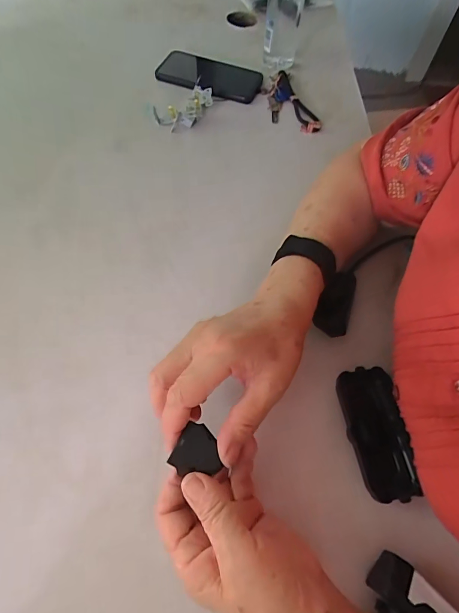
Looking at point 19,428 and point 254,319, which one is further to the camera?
point 19,428

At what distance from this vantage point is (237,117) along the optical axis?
577mm

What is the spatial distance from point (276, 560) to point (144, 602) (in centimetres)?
12.8

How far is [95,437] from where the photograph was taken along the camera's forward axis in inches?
13.15

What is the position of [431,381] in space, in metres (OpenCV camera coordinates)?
(0.150, 0.056, 0.269)

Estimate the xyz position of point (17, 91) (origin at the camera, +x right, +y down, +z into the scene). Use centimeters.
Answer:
(-47.4, -47.9, 80.7)

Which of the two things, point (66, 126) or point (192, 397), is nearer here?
point (192, 397)

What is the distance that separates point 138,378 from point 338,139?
47.3cm

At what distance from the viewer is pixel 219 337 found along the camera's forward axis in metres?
0.268

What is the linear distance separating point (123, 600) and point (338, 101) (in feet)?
2.253

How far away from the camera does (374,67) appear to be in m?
2.143

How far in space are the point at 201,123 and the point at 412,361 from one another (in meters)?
0.459

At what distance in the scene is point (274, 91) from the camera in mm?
604

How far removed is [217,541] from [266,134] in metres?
0.541

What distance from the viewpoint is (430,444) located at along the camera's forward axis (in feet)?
0.843

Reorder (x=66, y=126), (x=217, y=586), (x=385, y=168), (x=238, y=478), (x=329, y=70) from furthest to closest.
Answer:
(x=66, y=126)
(x=329, y=70)
(x=385, y=168)
(x=238, y=478)
(x=217, y=586)

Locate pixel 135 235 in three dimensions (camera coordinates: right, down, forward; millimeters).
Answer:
(-120, -91, 463)

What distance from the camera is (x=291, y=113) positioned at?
1.902ft

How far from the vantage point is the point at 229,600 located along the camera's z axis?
0.221 m

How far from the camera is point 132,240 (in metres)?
0.458

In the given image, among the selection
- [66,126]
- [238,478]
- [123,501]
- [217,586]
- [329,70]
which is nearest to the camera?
[217,586]

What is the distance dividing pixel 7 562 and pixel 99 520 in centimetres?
7.4

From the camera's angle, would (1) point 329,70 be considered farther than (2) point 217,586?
Yes
